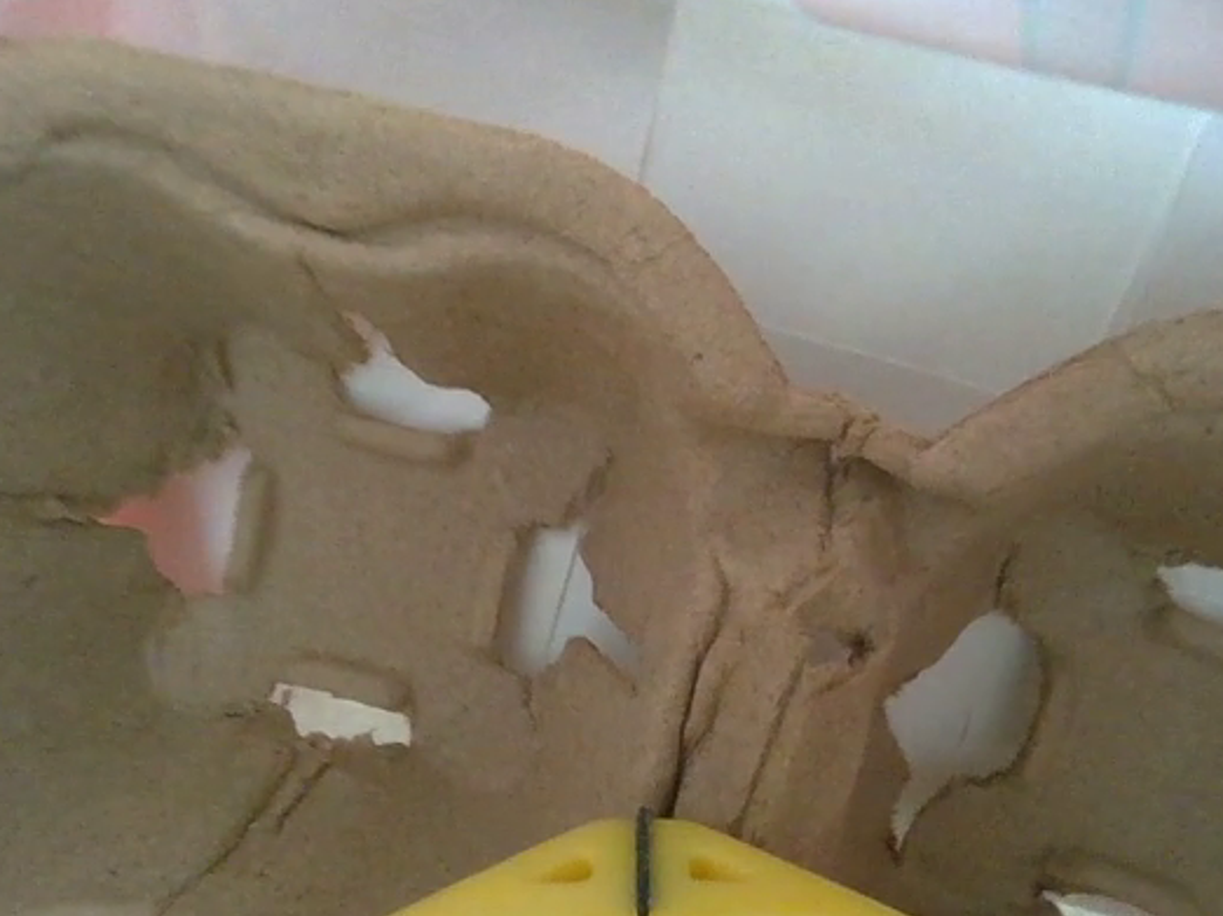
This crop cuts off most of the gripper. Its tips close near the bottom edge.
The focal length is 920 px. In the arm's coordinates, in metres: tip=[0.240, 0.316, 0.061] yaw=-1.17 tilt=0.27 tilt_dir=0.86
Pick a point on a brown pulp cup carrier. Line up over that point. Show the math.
Brown pulp cup carrier: pixel (361, 736)
Going straight down, the gripper lands at: (675, 706)
Gap right in the picture: about -0.049 m
Gap up in the picture: about -0.008 m
Picture right, in the arm's axes = (cos(yaw), sin(yaw)) = (cos(-1.17), sin(-1.17)) = (0.390, -0.921)
Picture up, in the arm's axes = (-sin(yaw), cos(yaw)) = (0.921, 0.390)
Move = gap right * picture right + gap up * picture up = -0.049 * (0.390, -0.921) + (-0.008) * (0.921, 0.390) = (-0.026, 0.042) m
New position = tip + move = (0.240, 0.316) + (-0.026, 0.042) = (0.214, 0.358) m
Length of the move = sqrt((-0.026)^2 + 0.042^2) = 0.049 m
Lined up already (within 0.02 m)? 0.049 >= 0.02, so no
